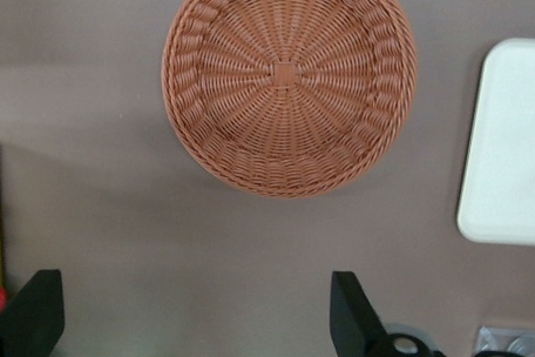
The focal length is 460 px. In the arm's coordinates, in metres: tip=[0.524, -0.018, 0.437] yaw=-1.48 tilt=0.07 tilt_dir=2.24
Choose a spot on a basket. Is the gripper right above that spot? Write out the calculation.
Basket: at (289, 69)
Where the gripper would land: (243, 104)
Offset right in the picture ≈ 0.057 m
Offset up in the picture ≈ 0.044 m
Picture right, in the arm's axes = (cos(yaw), sin(yaw)) = (cos(-1.48), sin(-1.48)) = (0.091, -0.996)
Picture up, in the arm's axes = (-sin(yaw), cos(yaw)) = (0.996, 0.091)
Move = offset right × picture right + offset up × picture up = 0.057 × (0.091, -0.996) + 0.044 × (0.996, 0.091) = (0.049, -0.053) m
Goal = tip + move = (0.524, -0.018) + (0.049, -0.053) = (0.573, -0.071) m
Length of the move = √(0.049² + (-0.053)²) = 0.072 m
Lined up (within 0.02 m)? 0.072 ≥ 0.02, so no
